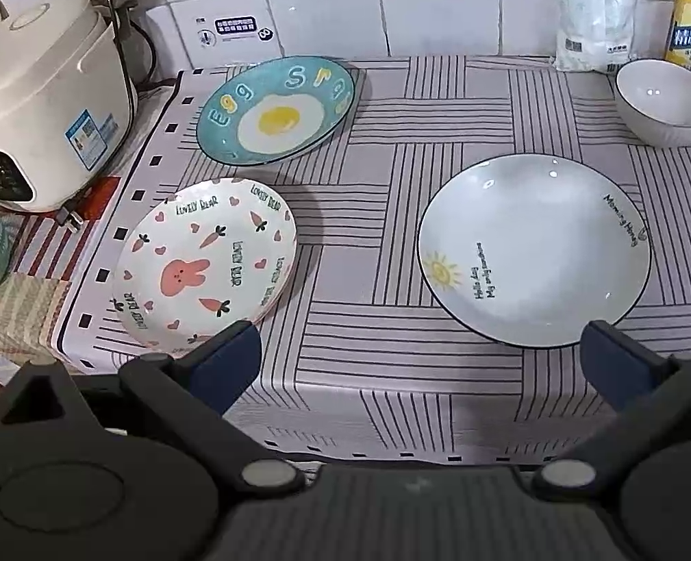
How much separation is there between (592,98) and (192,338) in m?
0.502

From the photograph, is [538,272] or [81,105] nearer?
[538,272]

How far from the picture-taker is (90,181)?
0.590 metres

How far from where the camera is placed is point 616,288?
37.6cm

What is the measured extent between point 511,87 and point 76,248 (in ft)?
1.837

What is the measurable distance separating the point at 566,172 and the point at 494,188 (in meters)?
0.071

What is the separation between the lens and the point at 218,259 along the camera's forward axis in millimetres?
497

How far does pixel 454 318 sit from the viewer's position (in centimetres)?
41.7

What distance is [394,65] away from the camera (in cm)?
61.4

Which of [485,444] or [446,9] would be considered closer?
[485,444]

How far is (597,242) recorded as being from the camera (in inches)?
16.14

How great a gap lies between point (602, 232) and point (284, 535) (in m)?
0.432

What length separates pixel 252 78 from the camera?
2.047ft

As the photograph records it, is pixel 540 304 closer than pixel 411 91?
Yes

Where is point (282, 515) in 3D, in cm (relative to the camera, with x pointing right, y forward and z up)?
(-0.8, 5.8, -2.9)

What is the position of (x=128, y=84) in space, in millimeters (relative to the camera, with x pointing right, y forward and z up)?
(-304, 619, 254)

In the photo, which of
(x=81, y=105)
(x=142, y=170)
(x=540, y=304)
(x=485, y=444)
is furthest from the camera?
(x=142, y=170)

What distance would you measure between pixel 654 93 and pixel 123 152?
66.5cm

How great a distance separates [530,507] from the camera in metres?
0.056

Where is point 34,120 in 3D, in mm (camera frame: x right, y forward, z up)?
(-362, 486, 165)

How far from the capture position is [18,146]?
49.3 cm

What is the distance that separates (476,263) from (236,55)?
0.472 metres

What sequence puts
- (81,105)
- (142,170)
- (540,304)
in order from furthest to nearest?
(142,170) > (81,105) > (540,304)
